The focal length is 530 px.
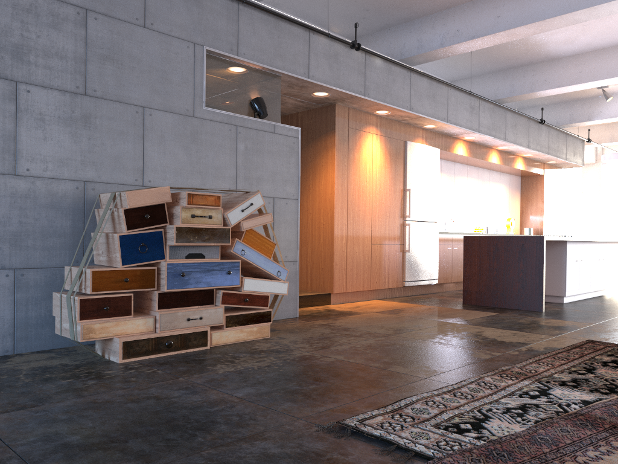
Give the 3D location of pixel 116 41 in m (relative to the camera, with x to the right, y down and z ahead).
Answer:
(-1.82, -1.70, 4.51)

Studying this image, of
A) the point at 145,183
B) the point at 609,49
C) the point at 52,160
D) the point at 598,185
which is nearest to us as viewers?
the point at 52,160

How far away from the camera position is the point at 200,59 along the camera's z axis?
5109mm

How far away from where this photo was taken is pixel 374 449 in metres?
2.24

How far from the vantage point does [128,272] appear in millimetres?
3913

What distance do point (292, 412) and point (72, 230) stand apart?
2620 mm

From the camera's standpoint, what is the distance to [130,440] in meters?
2.32

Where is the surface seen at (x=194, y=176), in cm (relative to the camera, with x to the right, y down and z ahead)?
(-131, -64, 507)

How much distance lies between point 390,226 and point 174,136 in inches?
158

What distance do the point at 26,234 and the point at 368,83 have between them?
4.49 m

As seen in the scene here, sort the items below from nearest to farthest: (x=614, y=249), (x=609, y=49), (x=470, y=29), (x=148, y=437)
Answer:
(x=148, y=437), (x=470, y=29), (x=609, y=49), (x=614, y=249)

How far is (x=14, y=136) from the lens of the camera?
3.97 m

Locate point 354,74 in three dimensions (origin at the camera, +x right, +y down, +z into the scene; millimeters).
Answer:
(285, -2126, 6725)

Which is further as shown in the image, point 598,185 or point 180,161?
point 598,185

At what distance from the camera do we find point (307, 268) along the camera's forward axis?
24.8 feet

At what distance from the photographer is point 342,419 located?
2.62 metres

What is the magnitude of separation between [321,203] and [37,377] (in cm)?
460

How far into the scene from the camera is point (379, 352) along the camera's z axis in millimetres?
4199

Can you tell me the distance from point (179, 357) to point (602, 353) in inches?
127

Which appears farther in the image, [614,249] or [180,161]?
[614,249]

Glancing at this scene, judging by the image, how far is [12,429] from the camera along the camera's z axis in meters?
2.42

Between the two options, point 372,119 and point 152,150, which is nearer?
point 152,150

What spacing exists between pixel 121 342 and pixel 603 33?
7.84 m
